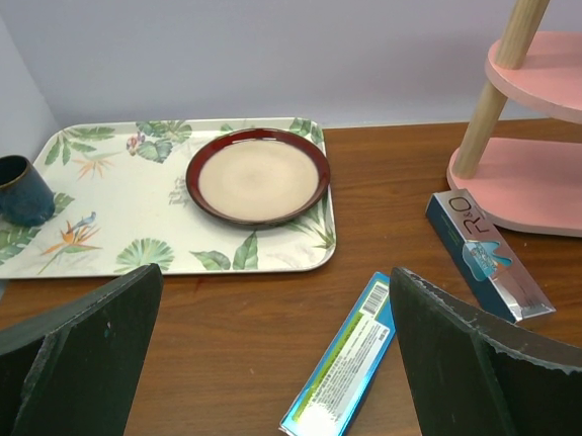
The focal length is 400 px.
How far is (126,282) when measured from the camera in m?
0.122

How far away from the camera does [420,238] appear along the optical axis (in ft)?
1.682

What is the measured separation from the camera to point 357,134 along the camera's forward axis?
66.1cm

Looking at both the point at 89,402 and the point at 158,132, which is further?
the point at 158,132

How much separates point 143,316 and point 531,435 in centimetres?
11.2

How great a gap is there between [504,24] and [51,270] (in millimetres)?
728

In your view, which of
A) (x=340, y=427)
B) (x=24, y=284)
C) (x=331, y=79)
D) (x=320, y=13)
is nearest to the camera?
(x=340, y=427)

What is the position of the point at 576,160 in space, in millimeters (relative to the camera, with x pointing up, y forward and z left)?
(84, 564, -417)

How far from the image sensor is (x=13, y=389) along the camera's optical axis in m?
0.071

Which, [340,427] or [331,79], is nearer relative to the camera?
[340,427]

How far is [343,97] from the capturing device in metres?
0.670

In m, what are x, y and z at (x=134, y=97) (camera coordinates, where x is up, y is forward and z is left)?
(0.201, 0.655, 0.262)

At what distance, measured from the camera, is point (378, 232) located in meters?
0.521

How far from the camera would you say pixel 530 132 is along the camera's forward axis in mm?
655

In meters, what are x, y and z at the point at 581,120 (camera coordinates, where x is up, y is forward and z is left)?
(0.094, 0.372, -0.281)

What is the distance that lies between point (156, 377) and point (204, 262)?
5.55 inches

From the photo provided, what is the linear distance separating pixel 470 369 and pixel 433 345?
0.067 feet

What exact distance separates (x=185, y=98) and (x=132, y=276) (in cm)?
58.9

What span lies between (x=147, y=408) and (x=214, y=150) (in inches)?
14.39

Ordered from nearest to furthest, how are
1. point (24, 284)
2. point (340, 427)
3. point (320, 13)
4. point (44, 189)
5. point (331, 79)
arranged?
point (340, 427) < point (24, 284) < point (44, 189) < point (320, 13) < point (331, 79)

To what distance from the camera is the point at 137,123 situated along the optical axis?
0.674 metres

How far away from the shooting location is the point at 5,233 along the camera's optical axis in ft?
1.710

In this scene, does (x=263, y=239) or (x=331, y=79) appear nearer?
(x=263, y=239)
